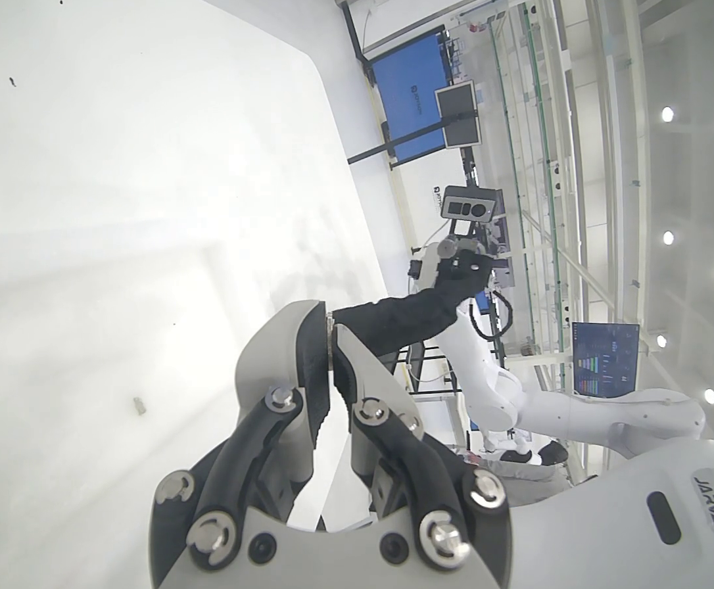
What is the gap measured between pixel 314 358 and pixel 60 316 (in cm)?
15.6

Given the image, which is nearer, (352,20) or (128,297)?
(128,297)

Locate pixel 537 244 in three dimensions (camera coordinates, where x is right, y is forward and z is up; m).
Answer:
(2.753, 5.085, 0.763)

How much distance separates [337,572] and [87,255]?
0.722ft

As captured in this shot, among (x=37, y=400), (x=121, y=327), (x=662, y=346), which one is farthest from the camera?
(x=662, y=346)

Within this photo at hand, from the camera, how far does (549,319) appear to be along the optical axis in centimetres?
531.4

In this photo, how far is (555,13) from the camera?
391.5cm

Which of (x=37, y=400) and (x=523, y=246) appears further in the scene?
(x=523, y=246)

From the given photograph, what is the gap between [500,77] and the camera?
4.41 metres

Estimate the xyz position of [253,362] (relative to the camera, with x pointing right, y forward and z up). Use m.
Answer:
(-0.035, 0.103, -0.023)

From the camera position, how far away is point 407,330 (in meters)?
0.33

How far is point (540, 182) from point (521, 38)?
1.83 m

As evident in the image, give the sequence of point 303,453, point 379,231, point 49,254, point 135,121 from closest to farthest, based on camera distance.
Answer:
point 303,453 → point 49,254 → point 135,121 → point 379,231

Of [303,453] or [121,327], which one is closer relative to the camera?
[303,453]

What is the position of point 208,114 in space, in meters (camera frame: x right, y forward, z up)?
(-0.158, 0.331, 0.192)

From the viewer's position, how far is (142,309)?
0.657 ft

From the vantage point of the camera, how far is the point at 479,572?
5.1 centimetres

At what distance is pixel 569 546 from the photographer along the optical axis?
38.3 cm

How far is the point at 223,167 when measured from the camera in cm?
33.7

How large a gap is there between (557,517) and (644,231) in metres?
5.10

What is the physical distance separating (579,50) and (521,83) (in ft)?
2.39

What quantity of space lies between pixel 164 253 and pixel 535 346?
19.551 feet

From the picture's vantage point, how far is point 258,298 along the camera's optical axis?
1.122 feet
